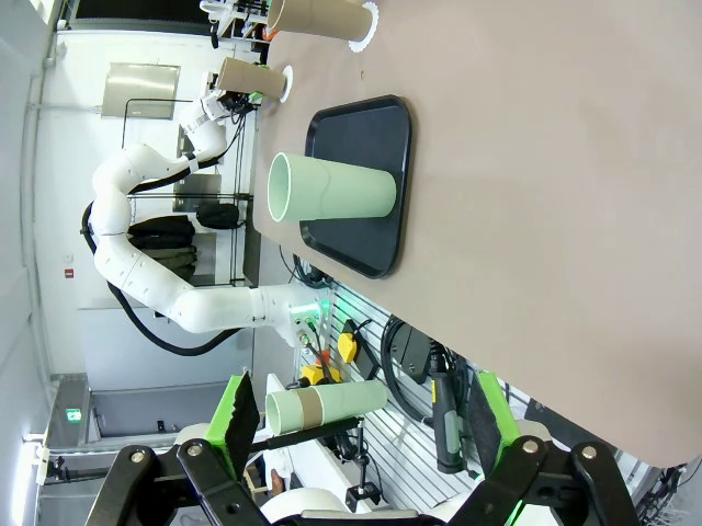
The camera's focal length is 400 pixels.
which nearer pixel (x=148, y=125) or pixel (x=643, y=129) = pixel (x=643, y=129)
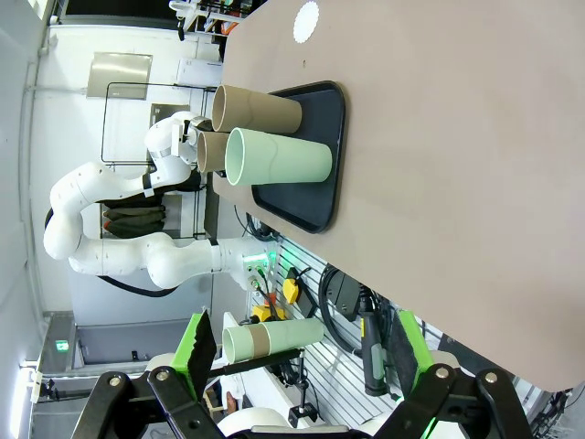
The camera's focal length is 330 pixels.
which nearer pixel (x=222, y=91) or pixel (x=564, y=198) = pixel (x=564, y=198)
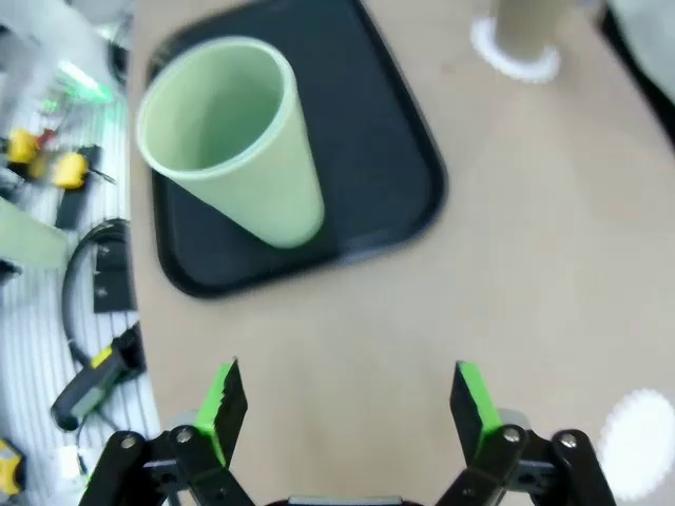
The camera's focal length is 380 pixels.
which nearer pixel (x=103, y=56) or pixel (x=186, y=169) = pixel (x=186, y=169)
